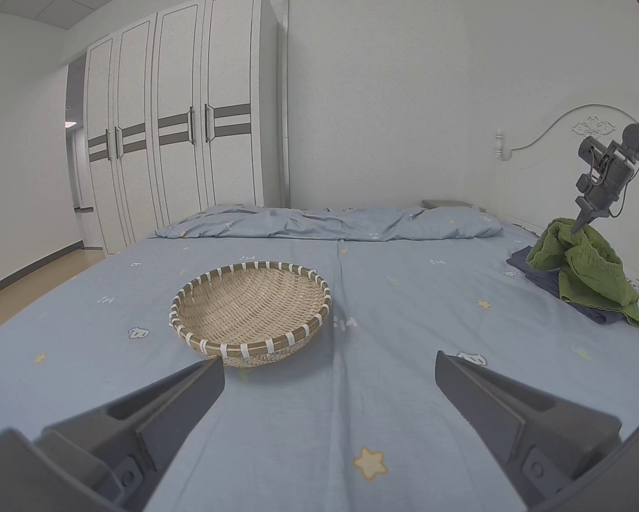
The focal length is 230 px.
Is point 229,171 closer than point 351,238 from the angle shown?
No

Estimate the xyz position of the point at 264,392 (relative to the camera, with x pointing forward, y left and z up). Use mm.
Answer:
(288, 75, -185)

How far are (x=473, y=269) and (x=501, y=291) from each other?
13.9cm

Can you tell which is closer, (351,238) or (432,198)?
(351,238)

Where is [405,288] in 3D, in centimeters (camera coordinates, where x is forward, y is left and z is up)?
(53.6, -20.6, -8.0)

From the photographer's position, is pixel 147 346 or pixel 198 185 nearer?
pixel 147 346

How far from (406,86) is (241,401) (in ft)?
6.993

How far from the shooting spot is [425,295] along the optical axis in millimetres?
504

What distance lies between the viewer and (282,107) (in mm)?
1612

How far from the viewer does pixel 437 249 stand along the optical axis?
0.776m

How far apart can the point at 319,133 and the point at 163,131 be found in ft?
3.731

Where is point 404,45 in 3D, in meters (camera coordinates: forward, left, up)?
(1.378, -0.672, 1.682)

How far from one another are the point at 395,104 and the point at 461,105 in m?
0.601

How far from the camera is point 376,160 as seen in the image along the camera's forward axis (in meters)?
1.754

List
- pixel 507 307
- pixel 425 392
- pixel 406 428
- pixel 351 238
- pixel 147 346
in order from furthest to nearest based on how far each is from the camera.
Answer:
1. pixel 351 238
2. pixel 507 307
3. pixel 147 346
4. pixel 425 392
5. pixel 406 428

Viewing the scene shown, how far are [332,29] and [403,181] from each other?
138.7 cm

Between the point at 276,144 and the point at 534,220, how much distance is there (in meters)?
1.779

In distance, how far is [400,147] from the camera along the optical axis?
67.14 inches

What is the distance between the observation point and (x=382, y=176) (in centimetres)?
179.7

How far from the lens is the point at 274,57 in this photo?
4.515 ft

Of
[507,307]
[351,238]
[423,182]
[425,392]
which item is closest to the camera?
[425,392]

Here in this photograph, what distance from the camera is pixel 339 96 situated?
5.210ft

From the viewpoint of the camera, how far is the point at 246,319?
1.447 feet
